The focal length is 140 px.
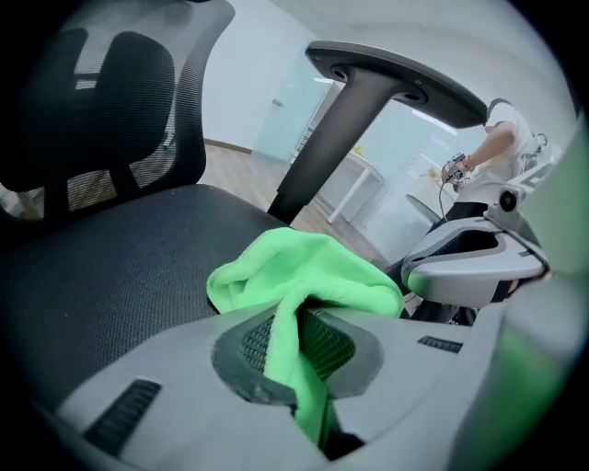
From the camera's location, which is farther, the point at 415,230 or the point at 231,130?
the point at 231,130

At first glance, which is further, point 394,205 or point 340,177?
point 340,177

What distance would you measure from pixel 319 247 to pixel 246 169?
1.846 m

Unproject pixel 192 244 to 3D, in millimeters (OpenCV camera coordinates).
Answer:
(-113, 13, 135)

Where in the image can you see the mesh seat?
(111, 277)

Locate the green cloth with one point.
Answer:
(304, 277)

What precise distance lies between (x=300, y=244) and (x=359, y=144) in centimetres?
227.7

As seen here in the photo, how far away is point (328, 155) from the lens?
171mm

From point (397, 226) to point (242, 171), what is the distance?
2.003 metres

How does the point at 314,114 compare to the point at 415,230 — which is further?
the point at 314,114

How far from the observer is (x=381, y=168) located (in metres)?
1.556

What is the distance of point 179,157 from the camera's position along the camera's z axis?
20.9 centimetres

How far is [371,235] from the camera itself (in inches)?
68.01

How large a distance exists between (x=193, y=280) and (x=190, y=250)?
36 mm

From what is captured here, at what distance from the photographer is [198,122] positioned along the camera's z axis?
0.624 ft

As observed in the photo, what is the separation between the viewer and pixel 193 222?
0.522 feet

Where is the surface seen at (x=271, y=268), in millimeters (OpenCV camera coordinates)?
(-18, 30, 113)

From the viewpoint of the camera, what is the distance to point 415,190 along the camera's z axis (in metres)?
1.290

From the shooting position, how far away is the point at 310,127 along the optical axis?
2442 mm
